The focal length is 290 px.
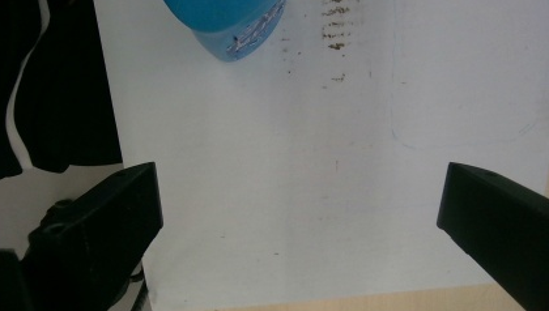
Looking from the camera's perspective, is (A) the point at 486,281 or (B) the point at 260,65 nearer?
(B) the point at 260,65

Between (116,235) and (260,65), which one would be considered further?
(260,65)

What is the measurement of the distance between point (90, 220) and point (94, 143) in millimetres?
376

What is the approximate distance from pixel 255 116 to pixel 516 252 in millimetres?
259

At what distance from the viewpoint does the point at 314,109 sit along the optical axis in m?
0.31

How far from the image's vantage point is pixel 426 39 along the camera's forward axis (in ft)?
0.98

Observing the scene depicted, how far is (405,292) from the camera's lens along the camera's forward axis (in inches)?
14.70

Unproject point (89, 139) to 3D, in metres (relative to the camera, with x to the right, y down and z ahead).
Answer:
(-0.246, -0.022, 0.374)

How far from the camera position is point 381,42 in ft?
0.98

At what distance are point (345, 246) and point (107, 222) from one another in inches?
12.87

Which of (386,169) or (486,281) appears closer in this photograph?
(386,169)

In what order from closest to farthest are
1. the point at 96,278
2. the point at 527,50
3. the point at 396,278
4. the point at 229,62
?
the point at 96,278 < the point at 229,62 < the point at 527,50 < the point at 396,278

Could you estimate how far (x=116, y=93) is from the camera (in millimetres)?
292

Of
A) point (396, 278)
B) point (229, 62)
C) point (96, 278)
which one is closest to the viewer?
point (96, 278)

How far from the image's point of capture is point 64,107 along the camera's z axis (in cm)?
36.5

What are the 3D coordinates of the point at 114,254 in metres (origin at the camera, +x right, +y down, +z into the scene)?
(-0.039, 0.024, 0.069)

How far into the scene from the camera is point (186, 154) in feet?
1.02

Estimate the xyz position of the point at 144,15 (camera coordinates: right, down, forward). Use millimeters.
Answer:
(-128, -138, 277)

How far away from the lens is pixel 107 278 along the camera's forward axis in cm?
6.7

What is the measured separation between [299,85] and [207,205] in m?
0.17

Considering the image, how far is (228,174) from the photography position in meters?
0.32

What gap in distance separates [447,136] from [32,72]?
1.666ft

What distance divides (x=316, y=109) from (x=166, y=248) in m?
0.24
